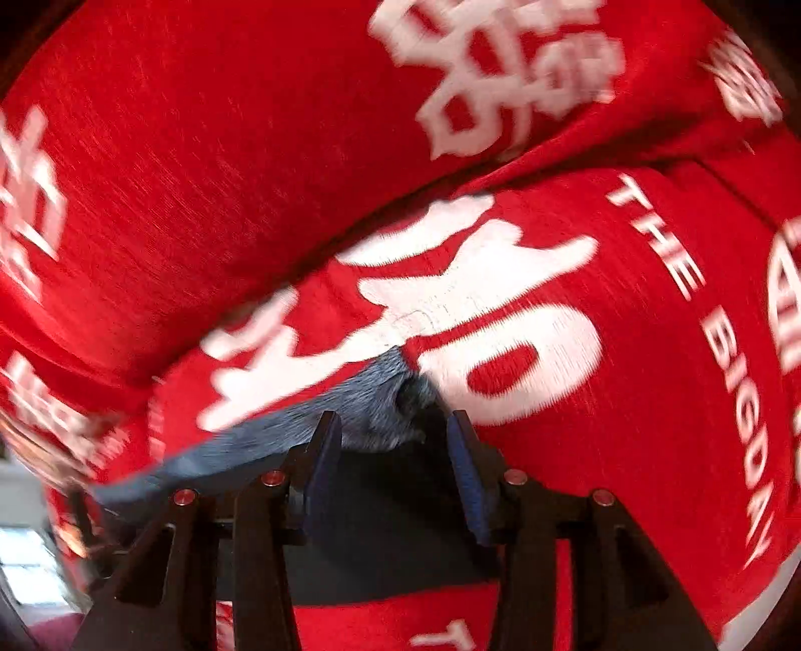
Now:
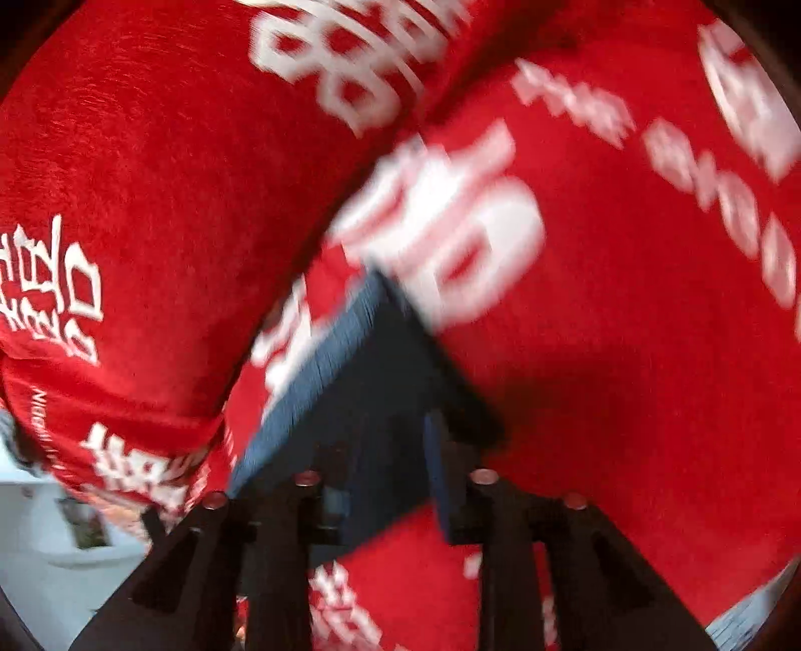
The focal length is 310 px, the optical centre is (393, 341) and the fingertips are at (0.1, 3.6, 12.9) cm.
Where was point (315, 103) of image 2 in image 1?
[413, 102]
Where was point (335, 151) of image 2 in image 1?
[402, 167]
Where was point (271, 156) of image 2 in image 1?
[328, 144]
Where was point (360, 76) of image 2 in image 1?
[476, 97]
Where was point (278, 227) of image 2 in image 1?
[293, 227]
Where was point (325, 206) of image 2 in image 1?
[352, 219]
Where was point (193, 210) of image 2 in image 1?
[203, 173]
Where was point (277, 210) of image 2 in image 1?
[303, 209]
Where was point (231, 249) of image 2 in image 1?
[231, 234]
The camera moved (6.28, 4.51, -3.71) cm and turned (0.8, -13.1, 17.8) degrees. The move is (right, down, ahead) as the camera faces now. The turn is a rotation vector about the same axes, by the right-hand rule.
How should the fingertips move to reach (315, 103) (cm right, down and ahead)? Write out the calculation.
Match in image 1: (413, 102)
Lens distortion: too large to triangulate
Depth: about 18.4 cm
Right of the camera: about -6.1 cm
Down from the camera: about -18.7 cm
Offset = (right, down, depth) - fingertips = (-6.1, -18.7, 18.4) - (0.1, 3.6, 12.9) = (-6.2, -22.3, 5.5) cm
Between the fingers? no
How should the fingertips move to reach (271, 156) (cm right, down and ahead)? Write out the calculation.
Match in image 1: (328, 144)
Lens distortion: too large to triangulate
Depth: about 20.6 cm
Right of the camera: about -10.0 cm
Down from the camera: about -15.1 cm
Offset = (right, down, depth) - fingertips = (-10.0, -15.1, 20.6) - (0.1, 3.6, 12.9) = (-10.1, -18.7, 7.7) cm
Between the fingers? no
